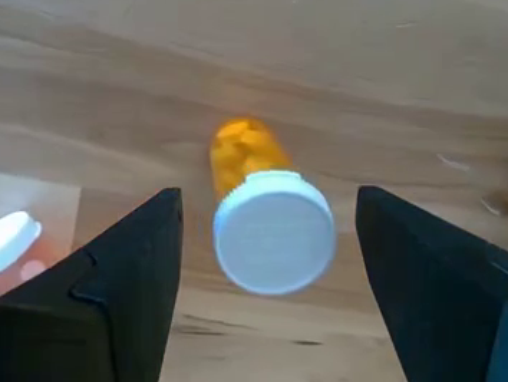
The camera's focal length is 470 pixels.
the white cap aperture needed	2.5cm
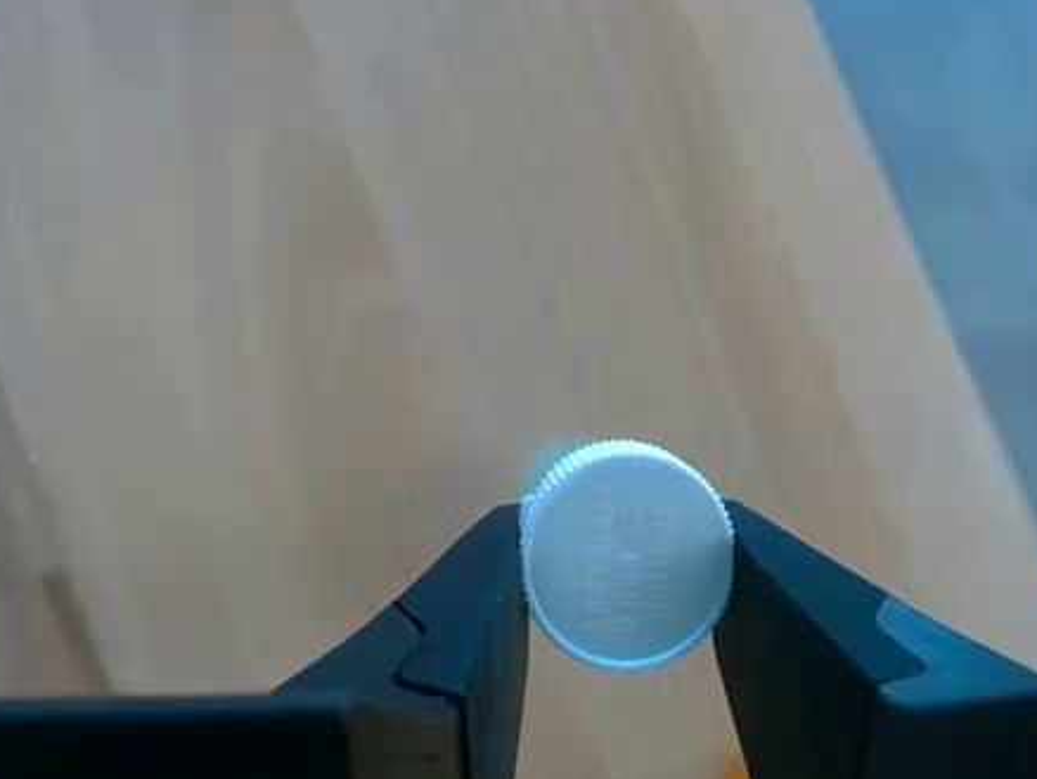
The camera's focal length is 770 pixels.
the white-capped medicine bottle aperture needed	2.5cm
